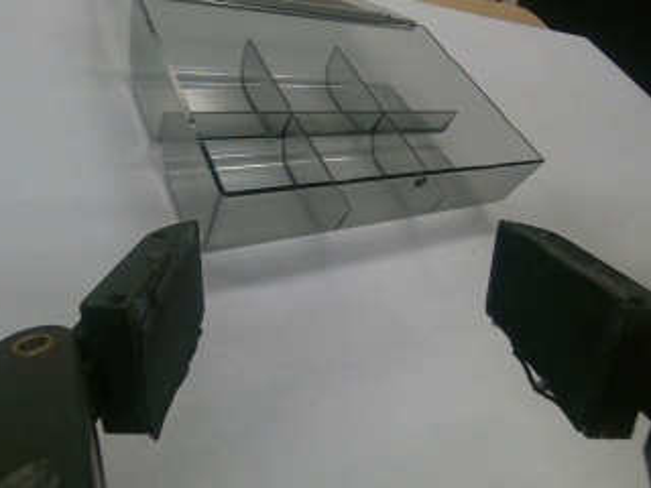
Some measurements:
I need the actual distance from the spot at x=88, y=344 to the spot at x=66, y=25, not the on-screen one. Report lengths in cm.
23.5 cm
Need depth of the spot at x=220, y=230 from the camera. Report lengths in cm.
15.7 cm.
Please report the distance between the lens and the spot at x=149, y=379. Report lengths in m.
The spot at x=149, y=379 sits about 0.067 m away.
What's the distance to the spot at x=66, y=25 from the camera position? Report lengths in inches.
Somewhere near 9.0 in.
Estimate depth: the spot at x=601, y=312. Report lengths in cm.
The camera is 7.2 cm from the spot at x=601, y=312.
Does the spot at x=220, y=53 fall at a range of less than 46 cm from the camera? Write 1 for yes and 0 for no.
1
